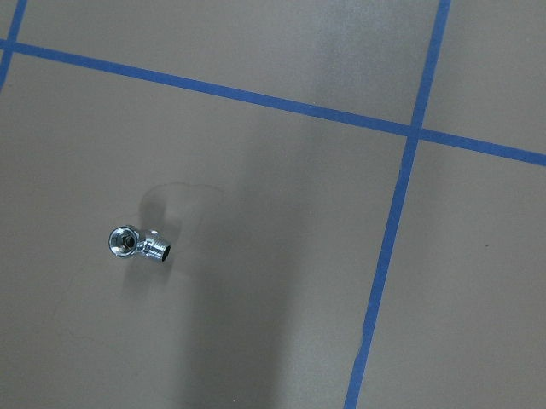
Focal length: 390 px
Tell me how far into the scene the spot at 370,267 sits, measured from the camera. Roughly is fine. 35 cm
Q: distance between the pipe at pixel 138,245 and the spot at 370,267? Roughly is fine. 20 cm
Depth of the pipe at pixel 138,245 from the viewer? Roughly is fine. 32 cm
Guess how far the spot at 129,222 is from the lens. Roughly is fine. 37 cm
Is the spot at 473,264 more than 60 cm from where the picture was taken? Nope
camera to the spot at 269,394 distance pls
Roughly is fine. 35 cm
